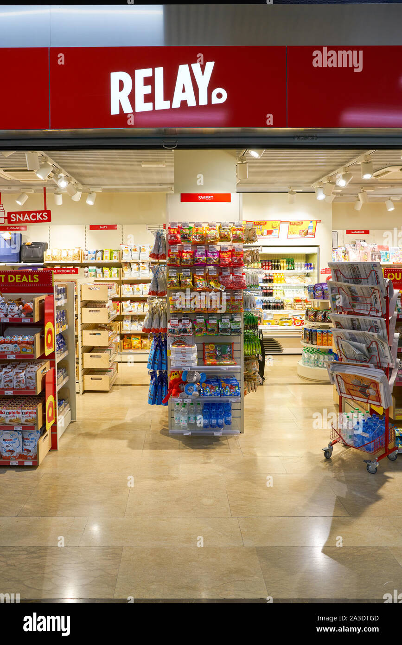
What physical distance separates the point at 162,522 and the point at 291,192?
8059mm

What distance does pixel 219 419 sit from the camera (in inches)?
212

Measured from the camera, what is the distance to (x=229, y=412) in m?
5.42

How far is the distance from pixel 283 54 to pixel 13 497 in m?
3.84

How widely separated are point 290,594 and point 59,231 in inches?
385

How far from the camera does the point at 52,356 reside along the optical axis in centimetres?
524

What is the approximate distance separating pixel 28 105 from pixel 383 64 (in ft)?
7.24

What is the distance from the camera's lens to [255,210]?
11219 millimetres

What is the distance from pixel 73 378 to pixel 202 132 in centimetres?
381

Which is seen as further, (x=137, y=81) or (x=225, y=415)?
(x=225, y=415)

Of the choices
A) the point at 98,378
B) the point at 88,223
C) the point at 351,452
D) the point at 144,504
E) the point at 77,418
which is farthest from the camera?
the point at 88,223

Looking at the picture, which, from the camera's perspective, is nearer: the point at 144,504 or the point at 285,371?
the point at 144,504

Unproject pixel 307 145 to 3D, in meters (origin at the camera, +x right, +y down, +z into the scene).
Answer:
(0.70, -1.16, 3.21)

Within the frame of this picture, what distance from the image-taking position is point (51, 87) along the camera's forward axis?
3.00 m

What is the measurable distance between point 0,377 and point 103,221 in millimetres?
6942

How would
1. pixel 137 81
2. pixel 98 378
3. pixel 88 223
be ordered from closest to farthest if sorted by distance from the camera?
pixel 137 81 → pixel 98 378 → pixel 88 223

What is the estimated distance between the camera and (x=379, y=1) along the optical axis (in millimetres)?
3441

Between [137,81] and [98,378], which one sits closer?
[137,81]

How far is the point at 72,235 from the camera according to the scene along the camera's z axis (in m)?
11.0

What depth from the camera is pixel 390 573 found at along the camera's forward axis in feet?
9.64

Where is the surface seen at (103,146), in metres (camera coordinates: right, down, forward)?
(-0.63, -1.14, 3.17)

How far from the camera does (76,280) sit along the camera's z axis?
25.5ft

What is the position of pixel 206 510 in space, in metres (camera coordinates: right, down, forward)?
(0.04, 1.45, 3.80)
